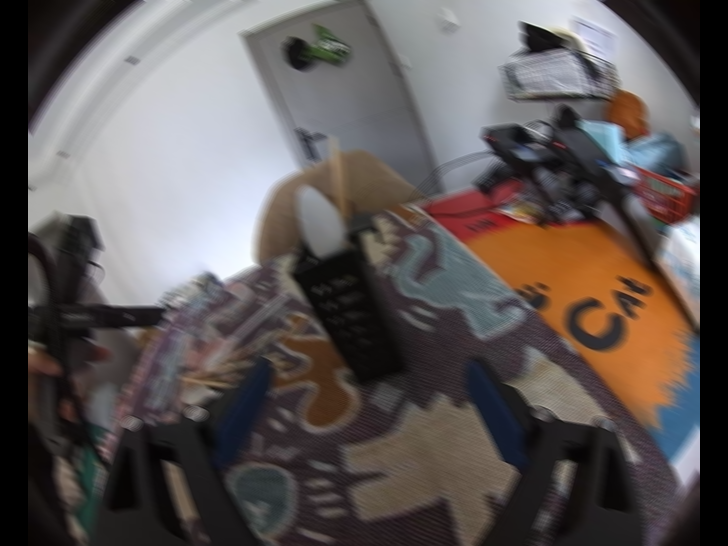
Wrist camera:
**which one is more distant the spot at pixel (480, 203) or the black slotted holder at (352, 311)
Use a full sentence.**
Comparing the black slotted holder at (352, 311) and the spot at pixel (480, 203), the more distant object is the spot at pixel (480, 203).

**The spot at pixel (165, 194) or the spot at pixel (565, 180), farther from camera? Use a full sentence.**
In this photo, of the spot at pixel (165, 194) and the spot at pixel (565, 180), the more distant one is the spot at pixel (165, 194).

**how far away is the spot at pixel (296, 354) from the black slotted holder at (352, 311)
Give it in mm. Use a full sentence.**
A string stretched from the black slotted holder at (352, 311) to the spot at pixel (296, 354) would measure 140 millimeters.

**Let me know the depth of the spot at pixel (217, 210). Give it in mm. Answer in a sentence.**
The distance from the camera to the spot at pixel (217, 210) comes out to 1594 millimeters.

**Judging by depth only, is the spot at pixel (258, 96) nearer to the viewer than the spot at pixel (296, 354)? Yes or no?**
No

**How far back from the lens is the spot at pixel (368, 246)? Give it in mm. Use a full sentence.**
The estimated depth of the spot at pixel (368, 246) from the camera is 444 millimeters.

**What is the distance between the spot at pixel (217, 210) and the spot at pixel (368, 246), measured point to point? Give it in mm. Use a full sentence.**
The distance of the spot at pixel (217, 210) from the spot at pixel (368, 246) is about 1669 millimeters.

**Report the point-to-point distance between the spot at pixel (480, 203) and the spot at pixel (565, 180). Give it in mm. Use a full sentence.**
The spot at pixel (480, 203) and the spot at pixel (565, 180) are 195 millimeters apart.

